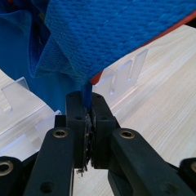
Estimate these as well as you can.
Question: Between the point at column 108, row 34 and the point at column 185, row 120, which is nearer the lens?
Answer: The point at column 108, row 34

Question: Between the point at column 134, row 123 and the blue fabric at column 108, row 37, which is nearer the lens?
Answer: The blue fabric at column 108, row 37

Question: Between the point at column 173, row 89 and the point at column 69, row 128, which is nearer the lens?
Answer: The point at column 69, row 128

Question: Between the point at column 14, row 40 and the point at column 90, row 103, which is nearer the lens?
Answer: The point at column 90, row 103

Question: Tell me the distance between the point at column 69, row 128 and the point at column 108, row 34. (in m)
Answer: 0.041 m

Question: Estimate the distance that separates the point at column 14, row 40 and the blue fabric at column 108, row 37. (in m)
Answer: 0.119 m

